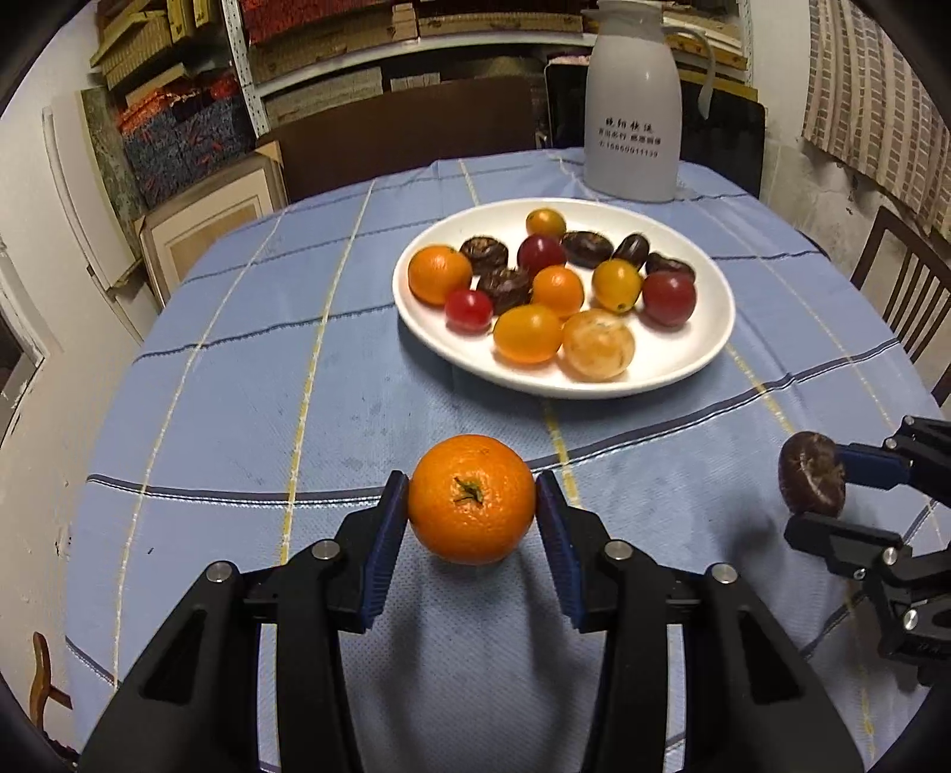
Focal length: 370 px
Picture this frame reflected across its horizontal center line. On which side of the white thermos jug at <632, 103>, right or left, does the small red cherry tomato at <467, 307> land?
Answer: left
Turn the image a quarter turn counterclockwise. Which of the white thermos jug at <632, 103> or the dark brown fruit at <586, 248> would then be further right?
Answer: the dark brown fruit
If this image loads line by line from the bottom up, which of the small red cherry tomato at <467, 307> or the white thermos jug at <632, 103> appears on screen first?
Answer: the small red cherry tomato
